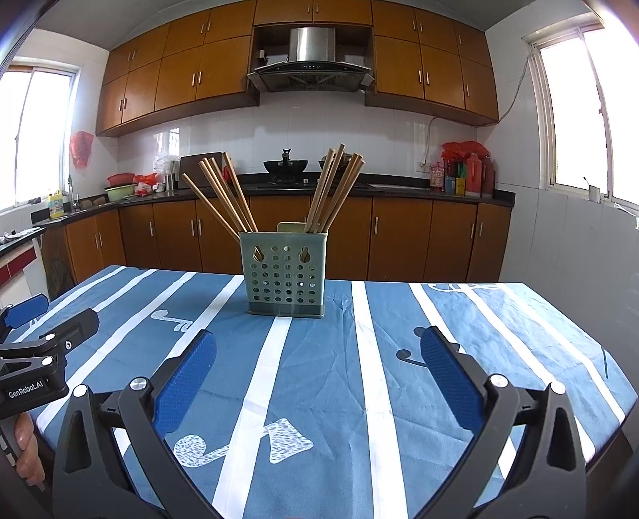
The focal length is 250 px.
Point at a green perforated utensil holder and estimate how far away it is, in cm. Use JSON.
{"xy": [282, 264], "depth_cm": 36.3}
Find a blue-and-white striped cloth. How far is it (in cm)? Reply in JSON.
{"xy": [307, 418], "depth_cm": 21.0}
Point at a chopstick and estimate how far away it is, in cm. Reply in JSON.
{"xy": [234, 235], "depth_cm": 36.0}
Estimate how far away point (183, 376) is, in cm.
7.6
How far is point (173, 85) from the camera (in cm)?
128.9
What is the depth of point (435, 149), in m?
1.83
